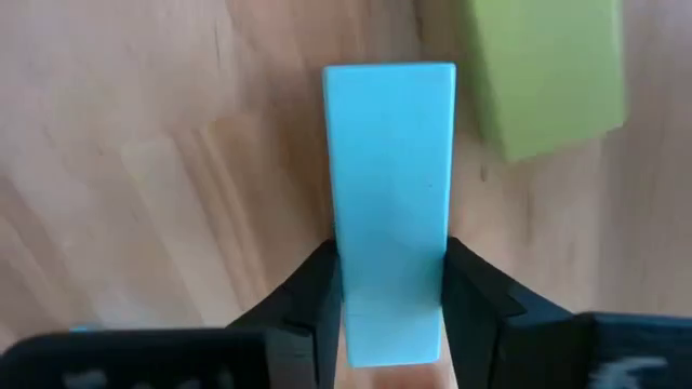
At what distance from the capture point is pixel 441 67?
0.240ft

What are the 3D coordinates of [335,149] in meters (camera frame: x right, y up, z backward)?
(-0.004, 0.010, -0.080)

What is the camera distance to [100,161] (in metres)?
0.10

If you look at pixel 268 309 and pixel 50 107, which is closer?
pixel 268 309

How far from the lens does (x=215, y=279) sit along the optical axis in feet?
0.40

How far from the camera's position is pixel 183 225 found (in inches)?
4.39

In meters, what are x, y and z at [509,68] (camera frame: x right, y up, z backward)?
(0.035, 0.028, -0.077)

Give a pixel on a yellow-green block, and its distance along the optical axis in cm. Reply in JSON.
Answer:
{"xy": [549, 75], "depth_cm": 7.6}

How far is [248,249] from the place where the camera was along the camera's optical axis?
0.12 metres

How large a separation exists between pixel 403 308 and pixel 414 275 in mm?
11

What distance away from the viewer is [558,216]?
109 mm

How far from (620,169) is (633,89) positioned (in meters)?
0.02

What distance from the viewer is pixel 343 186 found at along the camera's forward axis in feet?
0.28

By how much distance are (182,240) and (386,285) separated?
0.07 m

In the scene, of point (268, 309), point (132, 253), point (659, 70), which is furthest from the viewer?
point (132, 253)

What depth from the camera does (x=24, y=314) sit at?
5.03 inches

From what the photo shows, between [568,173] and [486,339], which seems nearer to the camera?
[486,339]

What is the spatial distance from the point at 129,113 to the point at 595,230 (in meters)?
0.14

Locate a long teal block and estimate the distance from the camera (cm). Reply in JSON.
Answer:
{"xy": [390, 205], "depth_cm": 8.5}
